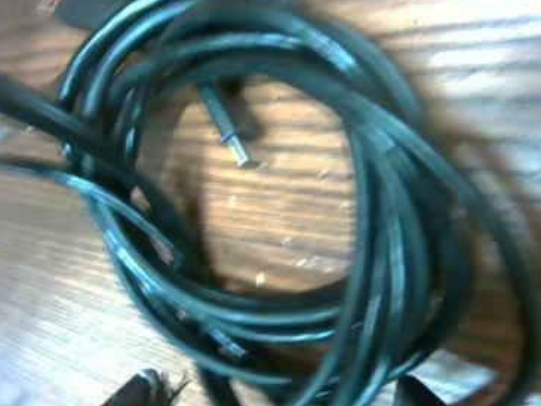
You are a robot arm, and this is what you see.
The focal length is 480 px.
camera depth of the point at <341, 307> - 103mm
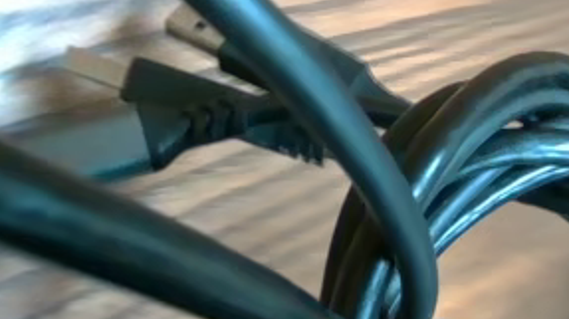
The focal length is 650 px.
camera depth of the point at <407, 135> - 92mm
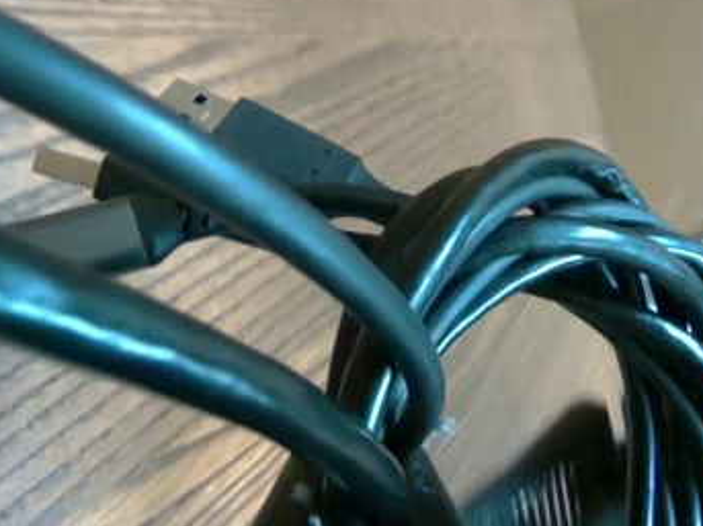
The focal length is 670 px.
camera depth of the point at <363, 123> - 329mm
